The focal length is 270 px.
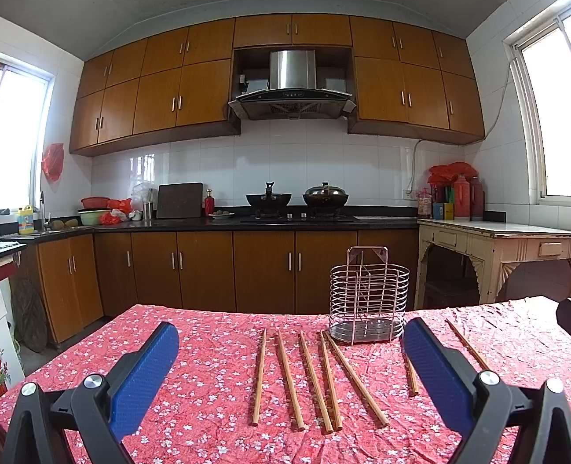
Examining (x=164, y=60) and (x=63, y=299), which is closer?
(x=63, y=299)

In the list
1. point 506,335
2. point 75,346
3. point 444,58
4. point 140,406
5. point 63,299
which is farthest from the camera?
point 444,58

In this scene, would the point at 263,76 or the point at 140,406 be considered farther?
the point at 263,76

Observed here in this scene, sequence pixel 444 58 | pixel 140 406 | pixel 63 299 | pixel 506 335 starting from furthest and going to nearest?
1. pixel 444 58
2. pixel 63 299
3. pixel 506 335
4. pixel 140 406

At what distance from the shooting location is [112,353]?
377 millimetres

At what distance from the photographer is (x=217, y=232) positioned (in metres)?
1.653

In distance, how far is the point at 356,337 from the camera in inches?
18.48

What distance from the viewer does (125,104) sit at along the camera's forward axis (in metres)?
1.809

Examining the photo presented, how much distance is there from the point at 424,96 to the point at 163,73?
2053 millimetres

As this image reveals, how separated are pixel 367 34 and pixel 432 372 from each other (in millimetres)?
2346

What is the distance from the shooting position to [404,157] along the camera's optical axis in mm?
2107

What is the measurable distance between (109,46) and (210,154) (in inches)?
66.17

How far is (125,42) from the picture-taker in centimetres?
176.4

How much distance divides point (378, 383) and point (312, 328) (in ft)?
0.701

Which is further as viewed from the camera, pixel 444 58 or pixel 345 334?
pixel 444 58

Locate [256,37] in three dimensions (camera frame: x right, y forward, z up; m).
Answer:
(-0.235, 1.710, 1.521)

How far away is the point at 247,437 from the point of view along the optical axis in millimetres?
234

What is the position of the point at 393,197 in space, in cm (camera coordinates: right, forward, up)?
(89.8, 214.1, 29.8)

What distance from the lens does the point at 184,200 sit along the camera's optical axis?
2.153m

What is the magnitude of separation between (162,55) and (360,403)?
252.3cm

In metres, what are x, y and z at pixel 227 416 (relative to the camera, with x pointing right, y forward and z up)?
(-0.072, 0.271, -0.224)

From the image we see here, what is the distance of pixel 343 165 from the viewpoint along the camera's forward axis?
2143mm

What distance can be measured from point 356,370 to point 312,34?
86.15 inches
